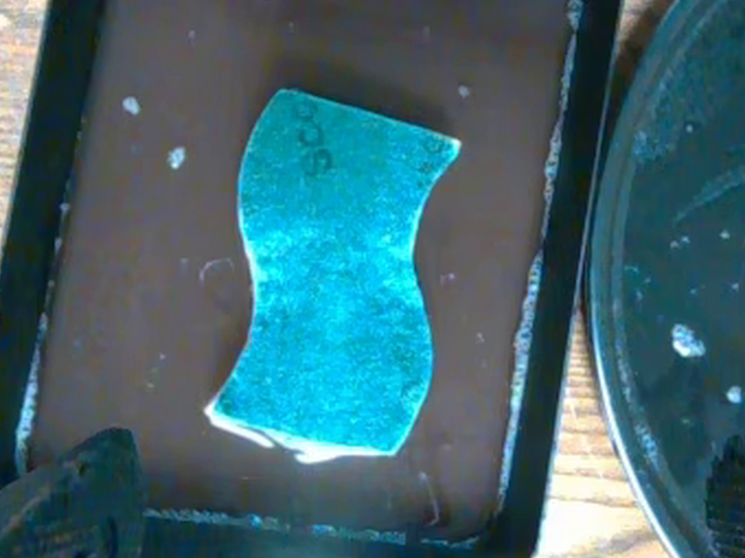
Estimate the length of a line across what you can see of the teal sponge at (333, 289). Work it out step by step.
Physical size ≈ 13.1 cm
Endpoints: (313, 461), (355, 109)
Size in the image = √((355 - 313)² + (461 - 109)²) = 354 px
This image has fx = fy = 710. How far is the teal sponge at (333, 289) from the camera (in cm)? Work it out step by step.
Depth = focal length · physical size / size in the image = 710 · 13.1 / 354 = 26.3 cm
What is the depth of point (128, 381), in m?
0.253
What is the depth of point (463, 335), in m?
0.271
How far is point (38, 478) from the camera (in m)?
0.076
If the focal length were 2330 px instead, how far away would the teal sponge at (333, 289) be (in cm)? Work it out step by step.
Depth = focal length · physical size / size in the image = 2330 · 13.1 / 354 = 86.2 cm
